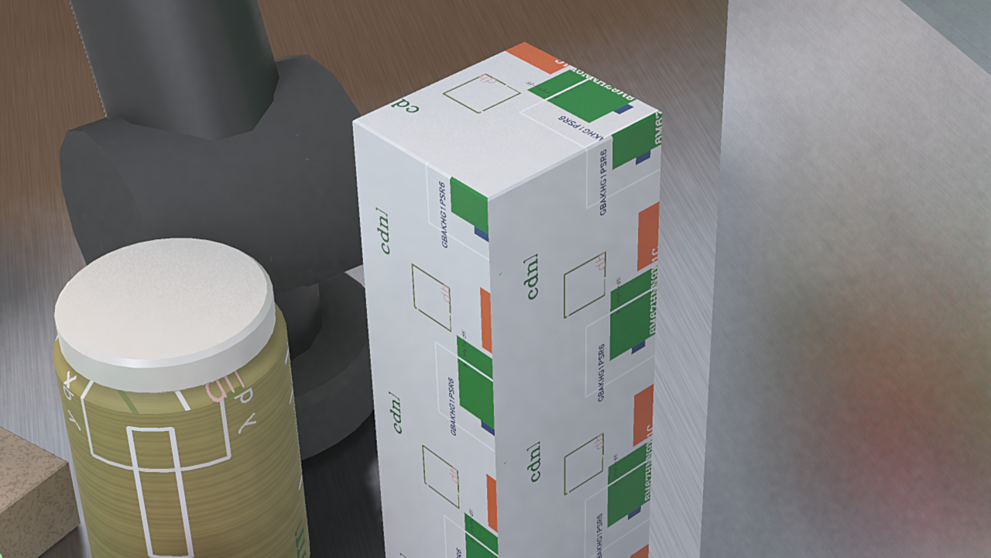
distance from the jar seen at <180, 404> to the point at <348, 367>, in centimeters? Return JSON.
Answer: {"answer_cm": 15.9}
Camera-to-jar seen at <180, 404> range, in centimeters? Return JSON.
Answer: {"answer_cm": 68.8}
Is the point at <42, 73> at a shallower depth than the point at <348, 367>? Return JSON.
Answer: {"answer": false}
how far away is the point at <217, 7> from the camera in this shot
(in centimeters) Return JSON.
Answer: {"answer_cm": 77.6}
